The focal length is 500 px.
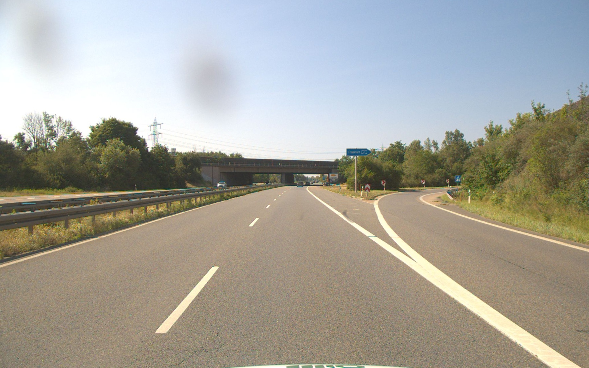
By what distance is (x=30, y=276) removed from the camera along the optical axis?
25.7ft

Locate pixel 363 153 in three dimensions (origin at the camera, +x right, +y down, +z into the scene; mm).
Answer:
(8603, -3548, 66756)

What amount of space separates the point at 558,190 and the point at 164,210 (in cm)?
2021

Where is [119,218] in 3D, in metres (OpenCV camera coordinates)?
(-6.40, 1.26, 17.67)

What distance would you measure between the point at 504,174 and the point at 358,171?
3372cm

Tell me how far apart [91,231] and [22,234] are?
7.95 ft

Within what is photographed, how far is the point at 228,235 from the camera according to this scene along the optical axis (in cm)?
1388

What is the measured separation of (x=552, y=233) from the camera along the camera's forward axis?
15835 mm

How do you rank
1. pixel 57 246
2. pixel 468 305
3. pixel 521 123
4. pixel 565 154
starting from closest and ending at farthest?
pixel 468 305, pixel 57 246, pixel 565 154, pixel 521 123

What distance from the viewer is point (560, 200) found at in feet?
78.0

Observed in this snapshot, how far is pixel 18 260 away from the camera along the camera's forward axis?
30.5ft

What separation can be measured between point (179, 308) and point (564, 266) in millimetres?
7269

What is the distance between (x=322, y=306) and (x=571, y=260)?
21.2ft

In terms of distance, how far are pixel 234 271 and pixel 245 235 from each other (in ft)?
17.9

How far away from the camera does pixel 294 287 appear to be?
724 cm

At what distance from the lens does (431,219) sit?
21441 mm

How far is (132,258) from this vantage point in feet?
31.6

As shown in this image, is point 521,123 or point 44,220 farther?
point 521,123

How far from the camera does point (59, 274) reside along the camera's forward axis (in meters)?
8.00

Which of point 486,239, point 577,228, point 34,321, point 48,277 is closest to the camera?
point 34,321

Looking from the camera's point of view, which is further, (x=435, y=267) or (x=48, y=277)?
(x=435, y=267)

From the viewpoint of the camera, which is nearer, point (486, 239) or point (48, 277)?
point (48, 277)

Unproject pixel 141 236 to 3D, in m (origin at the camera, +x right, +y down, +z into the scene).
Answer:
(-4.35, 1.45, 13.66)
